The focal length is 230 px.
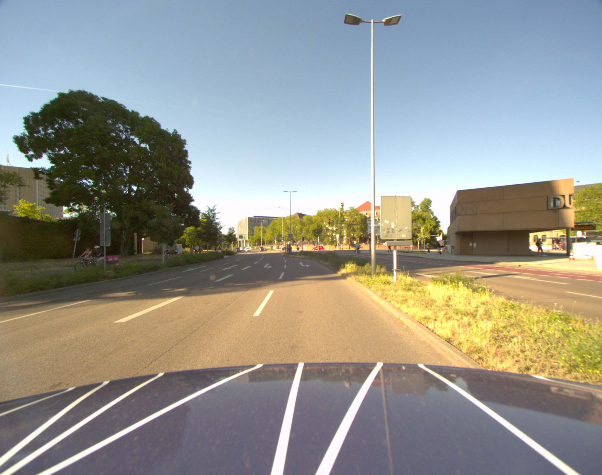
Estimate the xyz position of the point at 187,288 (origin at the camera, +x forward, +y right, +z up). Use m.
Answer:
(10.20, -5.02, -2.26)

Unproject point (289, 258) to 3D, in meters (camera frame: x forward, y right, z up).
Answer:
(30.43, -1.56, -2.76)

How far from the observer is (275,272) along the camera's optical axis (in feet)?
50.3

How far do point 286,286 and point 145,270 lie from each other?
446 inches

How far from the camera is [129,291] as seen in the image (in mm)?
9794

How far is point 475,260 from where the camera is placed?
2254 cm

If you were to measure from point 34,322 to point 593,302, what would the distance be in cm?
1489

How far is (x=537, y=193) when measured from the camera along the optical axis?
77.0ft

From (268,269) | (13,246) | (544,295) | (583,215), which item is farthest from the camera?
(583,215)

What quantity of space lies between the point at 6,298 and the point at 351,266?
1410 centimetres

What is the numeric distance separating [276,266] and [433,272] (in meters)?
11.2

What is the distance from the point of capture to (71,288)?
408 inches

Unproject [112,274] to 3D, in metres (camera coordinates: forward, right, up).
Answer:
(13.19, -10.76, -2.13)

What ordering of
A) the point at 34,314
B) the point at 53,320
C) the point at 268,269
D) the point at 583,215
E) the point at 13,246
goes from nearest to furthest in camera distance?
the point at 53,320 → the point at 34,314 → the point at 268,269 → the point at 13,246 → the point at 583,215

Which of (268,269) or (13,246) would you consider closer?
(268,269)

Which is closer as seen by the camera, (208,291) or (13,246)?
(208,291)

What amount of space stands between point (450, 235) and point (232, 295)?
138 ft

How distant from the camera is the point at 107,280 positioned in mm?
12527

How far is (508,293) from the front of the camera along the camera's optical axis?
306 inches

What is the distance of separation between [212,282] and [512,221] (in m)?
29.5

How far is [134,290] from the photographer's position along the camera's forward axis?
1013 centimetres

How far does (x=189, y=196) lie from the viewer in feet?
96.4

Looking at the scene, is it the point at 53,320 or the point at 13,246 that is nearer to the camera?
the point at 53,320
